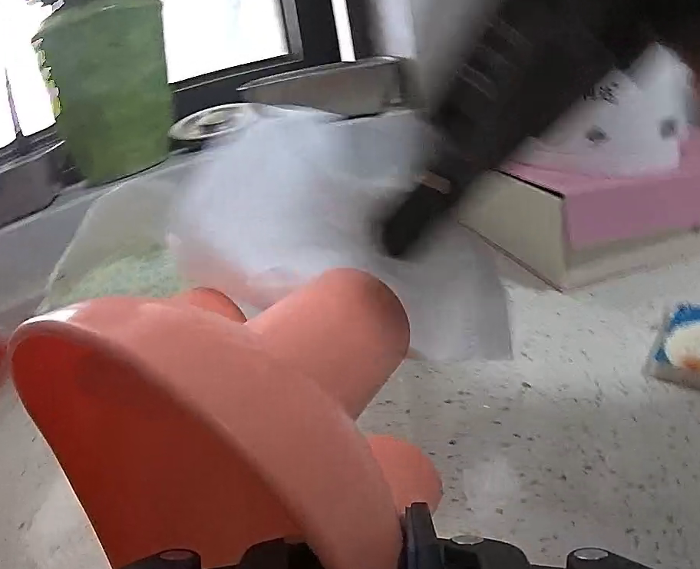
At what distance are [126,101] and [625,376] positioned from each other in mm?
421

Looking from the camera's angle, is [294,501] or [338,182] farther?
[338,182]

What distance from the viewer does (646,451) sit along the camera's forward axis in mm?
225

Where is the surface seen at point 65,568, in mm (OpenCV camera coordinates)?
(-136, 126, 219)

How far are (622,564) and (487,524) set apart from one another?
13.7cm

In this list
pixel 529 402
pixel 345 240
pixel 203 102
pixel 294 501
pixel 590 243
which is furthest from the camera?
pixel 203 102

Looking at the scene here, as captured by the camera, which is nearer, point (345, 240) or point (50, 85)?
point (345, 240)

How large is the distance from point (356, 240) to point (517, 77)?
3.53 inches

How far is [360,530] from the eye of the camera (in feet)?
0.309

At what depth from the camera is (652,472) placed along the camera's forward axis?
21.2cm

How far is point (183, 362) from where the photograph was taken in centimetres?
9.2

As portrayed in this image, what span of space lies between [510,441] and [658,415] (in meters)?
0.077

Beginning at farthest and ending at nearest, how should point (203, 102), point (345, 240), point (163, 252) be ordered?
point (203, 102) → point (163, 252) → point (345, 240)

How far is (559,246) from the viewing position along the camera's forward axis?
358mm

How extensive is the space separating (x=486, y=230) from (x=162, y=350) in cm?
40.0

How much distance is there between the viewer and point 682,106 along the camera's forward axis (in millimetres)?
378

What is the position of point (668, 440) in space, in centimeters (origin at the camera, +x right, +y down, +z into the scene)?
(14.7, 6.8, 22.7)

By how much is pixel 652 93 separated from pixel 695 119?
0.254m

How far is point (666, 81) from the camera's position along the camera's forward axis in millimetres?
358

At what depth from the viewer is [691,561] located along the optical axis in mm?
167

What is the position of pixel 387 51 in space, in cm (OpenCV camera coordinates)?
(3.3, -23.2, 53.7)

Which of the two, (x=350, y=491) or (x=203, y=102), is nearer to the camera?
(x=350, y=491)

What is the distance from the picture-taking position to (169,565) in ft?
0.279
